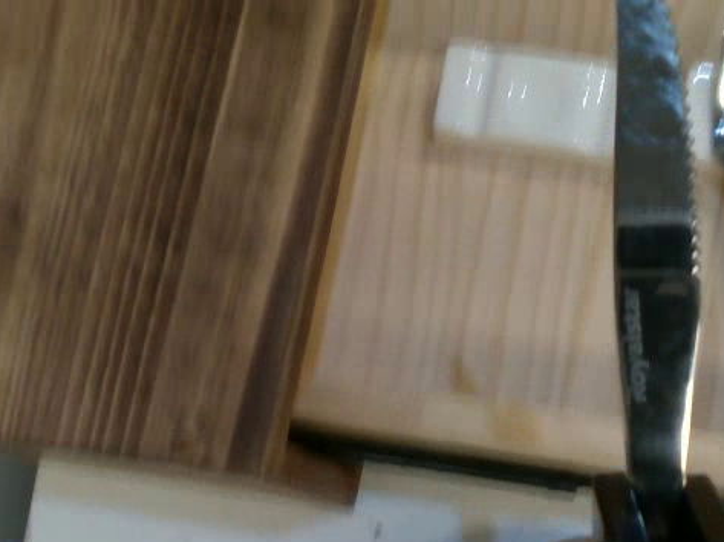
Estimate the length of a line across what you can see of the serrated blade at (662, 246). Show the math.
Physical size ≈ 1.3 cm
Opposite edges: (616, 246), (695, 246)
Size in pixels = 695 - 616 = 79 px
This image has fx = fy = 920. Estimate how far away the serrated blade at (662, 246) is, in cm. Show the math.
Depth = focal length · physical size / size in pixels = 920 · 1.3 / 79 = 15.1 cm
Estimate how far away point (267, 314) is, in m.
0.350
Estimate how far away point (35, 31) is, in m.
0.387
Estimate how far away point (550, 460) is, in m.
0.366
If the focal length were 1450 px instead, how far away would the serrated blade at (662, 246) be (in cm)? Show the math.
Depth = focal length · physical size / size in pixels = 1450 · 1.3 / 79 = 23.9 cm
